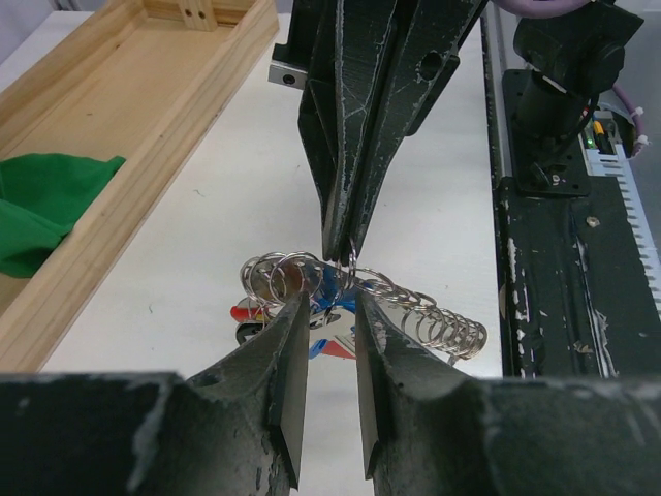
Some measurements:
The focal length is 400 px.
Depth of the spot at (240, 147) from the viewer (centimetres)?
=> 46.6cm
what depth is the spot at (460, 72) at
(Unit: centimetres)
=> 51.7cm
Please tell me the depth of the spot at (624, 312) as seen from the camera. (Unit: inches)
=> 12.9in
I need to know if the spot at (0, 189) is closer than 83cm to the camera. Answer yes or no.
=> yes
